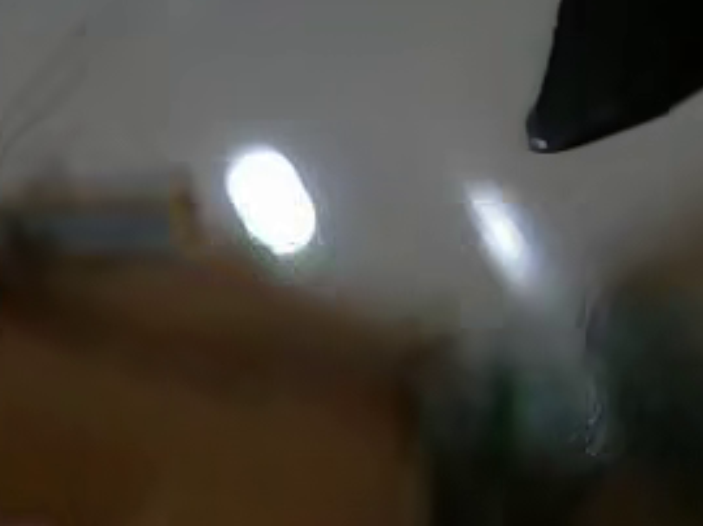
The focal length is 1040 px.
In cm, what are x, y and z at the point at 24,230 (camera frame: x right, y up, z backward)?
(-24.8, 2.5, -76.0)

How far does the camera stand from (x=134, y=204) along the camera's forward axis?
2.585ft

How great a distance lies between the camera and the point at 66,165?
78.6 centimetres

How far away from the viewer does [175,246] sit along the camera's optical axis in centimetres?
76.3

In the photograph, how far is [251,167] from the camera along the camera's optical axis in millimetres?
774

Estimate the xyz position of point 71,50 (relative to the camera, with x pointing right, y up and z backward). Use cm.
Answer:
(-21.5, 16.4, -77.5)

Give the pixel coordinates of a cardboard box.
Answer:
(222,483)

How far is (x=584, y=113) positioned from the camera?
0.355 feet

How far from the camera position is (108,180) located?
30.89 inches

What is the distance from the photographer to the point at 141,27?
0.77 meters

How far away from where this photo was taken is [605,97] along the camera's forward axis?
0.10m
